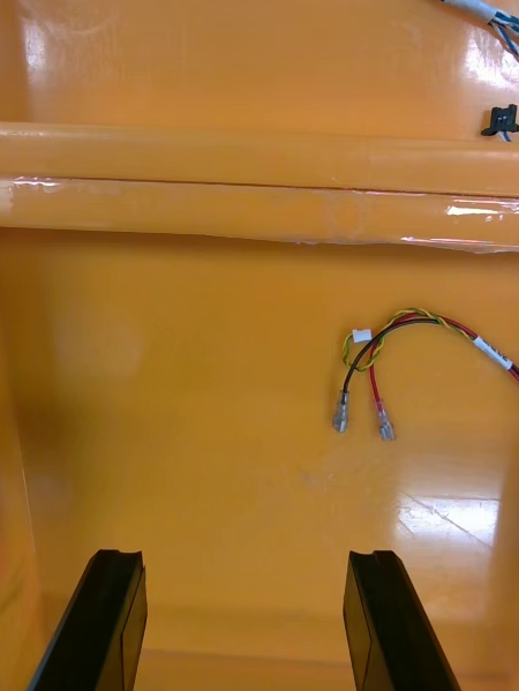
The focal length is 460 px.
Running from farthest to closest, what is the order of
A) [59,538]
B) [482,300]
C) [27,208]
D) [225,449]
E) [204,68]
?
1. [59,538]
2. [225,449]
3. [482,300]
4. [204,68]
5. [27,208]

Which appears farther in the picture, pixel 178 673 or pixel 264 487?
pixel 178 673

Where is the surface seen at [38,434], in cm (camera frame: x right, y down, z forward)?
(-11.8, 4.7, 23.9)

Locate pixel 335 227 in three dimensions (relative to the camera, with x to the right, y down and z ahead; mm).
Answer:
(23, -36, 138)

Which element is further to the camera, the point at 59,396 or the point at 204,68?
the point at 59,396

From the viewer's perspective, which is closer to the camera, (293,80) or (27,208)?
(27,208)

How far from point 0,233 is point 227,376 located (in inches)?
4.93

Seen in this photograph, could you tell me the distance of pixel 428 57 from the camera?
180 millimetres

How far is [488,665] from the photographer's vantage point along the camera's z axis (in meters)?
0.28

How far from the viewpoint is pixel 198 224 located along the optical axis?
5.49 inches

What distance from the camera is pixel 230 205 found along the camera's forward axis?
13.7 centimetres

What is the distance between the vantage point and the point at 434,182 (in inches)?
5.26

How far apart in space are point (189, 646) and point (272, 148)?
0.976 ft

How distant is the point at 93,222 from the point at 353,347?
132 mm

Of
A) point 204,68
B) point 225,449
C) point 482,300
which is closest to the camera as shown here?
point 204,68

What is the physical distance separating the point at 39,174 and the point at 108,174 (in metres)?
0.02

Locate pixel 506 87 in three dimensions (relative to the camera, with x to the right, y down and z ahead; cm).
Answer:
(10.0, -10.4, 18.4)

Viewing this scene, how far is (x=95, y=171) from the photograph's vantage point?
0.443 feet

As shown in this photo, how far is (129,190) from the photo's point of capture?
0.14m

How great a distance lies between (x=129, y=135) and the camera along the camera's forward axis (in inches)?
5.20

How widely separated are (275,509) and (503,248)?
17.7 cm

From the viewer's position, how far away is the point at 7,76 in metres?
0.18
